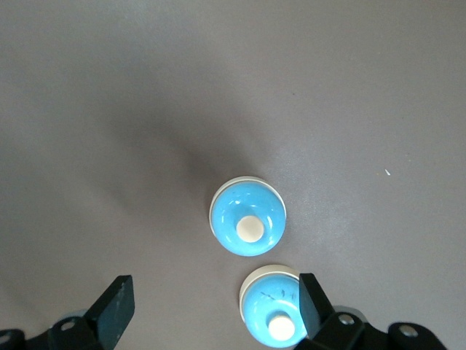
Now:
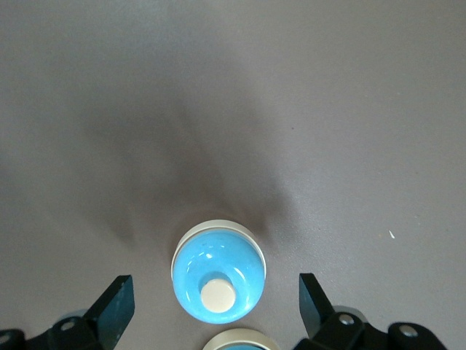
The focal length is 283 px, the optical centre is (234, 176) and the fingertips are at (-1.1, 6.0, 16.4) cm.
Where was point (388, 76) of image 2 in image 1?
[368, 39]
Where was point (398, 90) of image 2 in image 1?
[378, 50]
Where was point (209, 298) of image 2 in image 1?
[243, 231]
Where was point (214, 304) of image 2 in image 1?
[248, 235]
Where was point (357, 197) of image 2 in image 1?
[354, 145]
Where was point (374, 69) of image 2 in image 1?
[356, 36]
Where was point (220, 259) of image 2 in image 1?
[248, 203]
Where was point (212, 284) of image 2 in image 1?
[245, 220]
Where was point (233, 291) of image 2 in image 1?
[261, 223]
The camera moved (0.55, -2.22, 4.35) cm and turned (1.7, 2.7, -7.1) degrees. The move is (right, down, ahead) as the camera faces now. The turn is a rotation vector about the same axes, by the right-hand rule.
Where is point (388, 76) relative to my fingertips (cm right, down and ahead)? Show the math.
In image 1: (368, 39)
Lens distortion: small
Corrected for the turn = (368, 39) rotated by (-1.7, -2.7, 7.1) degrees = (365, 68)
Parallax in x = 365 - 388 = -23 px
Pixels from centre = 365 - 234 = 131 px
Depth = (focal length · move right - pixels from centre · move ahead) / parallax = (283 · 0.55 - 131 · 4.35) / (-23) = (155.65 - 569.85) / (-23) = -414.2 / (-23) = 18.0 cm
Right of the camera = (x - centre x) · depth / focal length = (388 - 234) · 18.0 / 283 = 9.8 cm
Down from the camera = (y - centre y) · depth / focal length = (76 - 176) · 18.0 / 283 = -6.4 cm
From the fingertips = (right, down, depth) - fingertips = (9.8, -6.4, 18.0) - (-1.1, 6.0, 16.4) = (10.9, -12.4, 1.6) cm
Would closing now pinch that exact spot? no
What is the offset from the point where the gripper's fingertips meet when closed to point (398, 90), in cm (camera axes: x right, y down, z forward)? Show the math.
In image 1: (378, 50)
Lens distortion: small
Corrected for the turn = (378, 50) rotated by (-1.7, -2.7, 7.1) degrees = (373, 80)
Parallax in x = 373 - 398 = -25 px
Pixels from centre = 373 - 234 = 139 px
Depth = (focal length · move right - pixels from centre · move ahead) / parallax = (283 · 0.55 - 139 · 4.35) / (-25) = (155.65 - 604.65) / (-25) = -449 / (-25) = 18.0 cm
Right of the camera ≈ 10.6 cm
Down from the camera ≈ -5.5 cm
From the fingertips = (right, down, depth) - fingertips = (10.6, -5.5, 18.0) - (-1.1, 6.0, 16.4) = (11.7, -11.5, 1.6) cm
Would closing now pinch that exact spot? no
